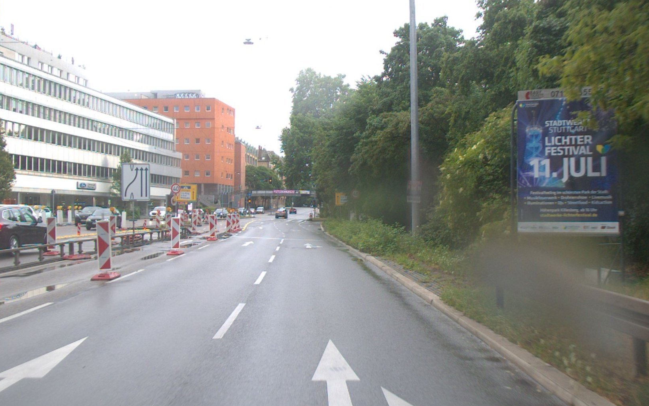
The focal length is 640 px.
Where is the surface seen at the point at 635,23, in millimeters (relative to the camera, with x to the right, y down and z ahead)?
(3209, -1764, 6602)

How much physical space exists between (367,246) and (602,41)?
1752cm

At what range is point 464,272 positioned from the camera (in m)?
14.9

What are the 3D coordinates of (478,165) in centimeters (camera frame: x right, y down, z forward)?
(422, -97, 1752)

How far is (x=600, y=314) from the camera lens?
5882 mm

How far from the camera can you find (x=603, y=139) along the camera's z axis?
38.3ft

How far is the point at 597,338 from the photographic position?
6607 millimetres

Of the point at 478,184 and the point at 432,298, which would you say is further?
the point at 478,184

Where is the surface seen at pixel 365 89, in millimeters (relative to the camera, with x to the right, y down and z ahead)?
(3047, -8111, 48151)

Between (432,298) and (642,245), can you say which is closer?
(432,298)

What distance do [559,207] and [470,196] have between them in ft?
27.1

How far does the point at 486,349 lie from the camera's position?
7.26 meters

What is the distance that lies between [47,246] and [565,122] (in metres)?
17.6

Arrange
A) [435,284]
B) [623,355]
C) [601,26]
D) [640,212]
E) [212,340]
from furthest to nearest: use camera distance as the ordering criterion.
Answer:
[640,212], [435,284], [212,340], [601,26], [623,355]

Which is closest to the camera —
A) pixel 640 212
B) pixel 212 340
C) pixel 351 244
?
pixel 212 340

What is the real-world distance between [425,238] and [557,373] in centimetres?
1905

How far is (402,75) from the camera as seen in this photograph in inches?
1427

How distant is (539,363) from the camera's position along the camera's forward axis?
623 cm

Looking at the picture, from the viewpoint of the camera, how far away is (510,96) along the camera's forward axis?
77.9 feet

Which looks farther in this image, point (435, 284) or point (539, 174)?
point (435, 284)

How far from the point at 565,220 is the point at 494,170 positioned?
6423mm

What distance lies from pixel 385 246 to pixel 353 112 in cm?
2577

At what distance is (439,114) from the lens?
29378 millimetres
